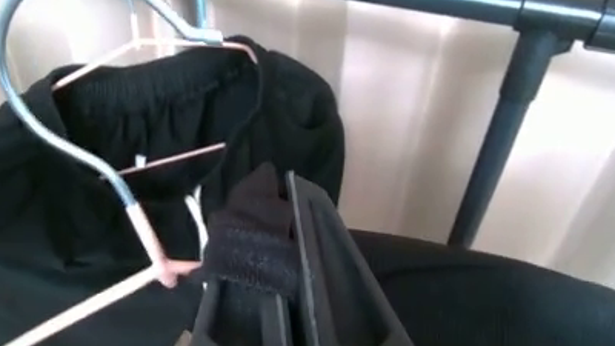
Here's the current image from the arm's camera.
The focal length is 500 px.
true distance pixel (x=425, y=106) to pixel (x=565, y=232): 9.2 inches.
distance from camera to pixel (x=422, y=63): 22.8 inches.
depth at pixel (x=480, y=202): 16.9 inches.
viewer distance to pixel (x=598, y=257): 25.2 inches.
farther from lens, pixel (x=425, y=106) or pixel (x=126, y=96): Pixel (x=425, y=106).
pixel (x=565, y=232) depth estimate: 25.4 inches.
